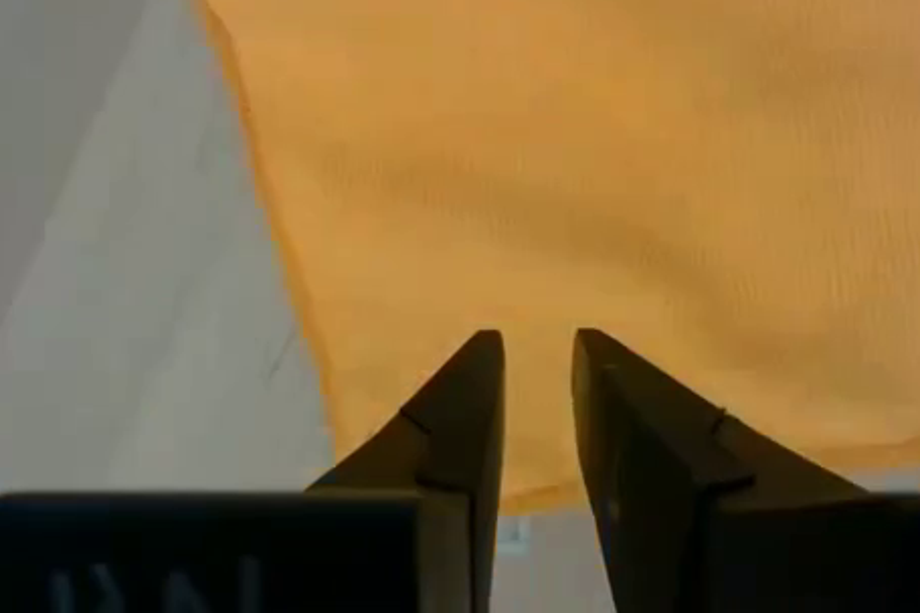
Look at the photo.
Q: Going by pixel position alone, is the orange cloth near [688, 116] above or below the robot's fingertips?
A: above
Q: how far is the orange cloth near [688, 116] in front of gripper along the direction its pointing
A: 58 millimeters
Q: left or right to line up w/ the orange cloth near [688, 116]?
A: right
